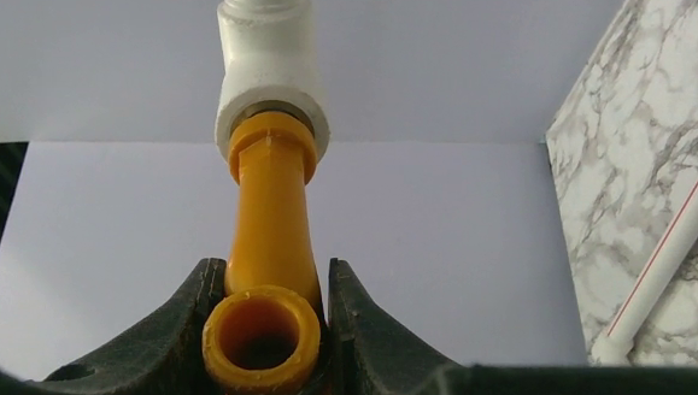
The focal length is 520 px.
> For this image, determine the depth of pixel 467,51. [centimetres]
Roughly 74.5 cm.
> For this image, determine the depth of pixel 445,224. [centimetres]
Roughly 87.4 cm.
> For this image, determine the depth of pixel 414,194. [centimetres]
Roughly 89.7 cm.
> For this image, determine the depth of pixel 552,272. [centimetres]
Roughly 84.4 cm.
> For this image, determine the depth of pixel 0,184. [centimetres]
Roughly 254.9 cm.
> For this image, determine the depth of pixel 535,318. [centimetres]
Roughly 80.8 cm.
